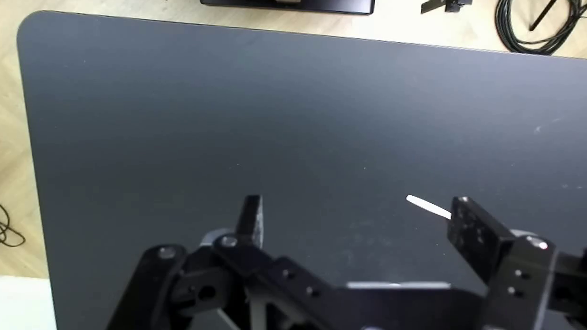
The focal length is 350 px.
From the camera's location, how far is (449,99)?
58.9 cm

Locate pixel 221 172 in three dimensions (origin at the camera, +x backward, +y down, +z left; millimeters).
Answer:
(-614, 13, 127)

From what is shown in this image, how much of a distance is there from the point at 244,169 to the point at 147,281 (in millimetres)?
521

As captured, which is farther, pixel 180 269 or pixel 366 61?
pixel 366 61

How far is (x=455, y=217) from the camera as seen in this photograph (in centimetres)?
15.6

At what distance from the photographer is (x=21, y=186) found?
1375mm

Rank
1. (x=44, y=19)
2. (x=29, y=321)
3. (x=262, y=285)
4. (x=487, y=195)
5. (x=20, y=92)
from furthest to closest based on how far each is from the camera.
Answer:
(x=29, y=321)
(x=20, y=92)
(x=487, y=195)
(x=44, y=19)
(x=262, y=285)

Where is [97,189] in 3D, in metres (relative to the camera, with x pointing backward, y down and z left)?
(-0.616, 0.044, 0.347)

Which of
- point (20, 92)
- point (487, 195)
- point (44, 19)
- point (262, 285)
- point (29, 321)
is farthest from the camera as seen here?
point (29, 321)

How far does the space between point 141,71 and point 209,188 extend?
0.731 feet

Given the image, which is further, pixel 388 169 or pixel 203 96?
pixel 388 169

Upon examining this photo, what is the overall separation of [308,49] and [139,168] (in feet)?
1.158

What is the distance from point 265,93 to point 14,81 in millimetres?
1196

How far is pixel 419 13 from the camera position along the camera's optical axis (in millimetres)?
1245

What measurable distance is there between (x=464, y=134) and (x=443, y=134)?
37 mm

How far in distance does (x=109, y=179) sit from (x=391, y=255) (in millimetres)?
535

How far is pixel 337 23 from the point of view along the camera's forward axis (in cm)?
124.9

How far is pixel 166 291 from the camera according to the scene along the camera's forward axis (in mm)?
91

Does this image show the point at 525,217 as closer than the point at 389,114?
No

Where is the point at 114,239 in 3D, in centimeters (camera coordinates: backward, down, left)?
(-64.5, 13.9, 33.3)

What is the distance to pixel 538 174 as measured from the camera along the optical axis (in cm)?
63.3

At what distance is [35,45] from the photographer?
54.4 cm

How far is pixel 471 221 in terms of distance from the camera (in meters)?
0.140
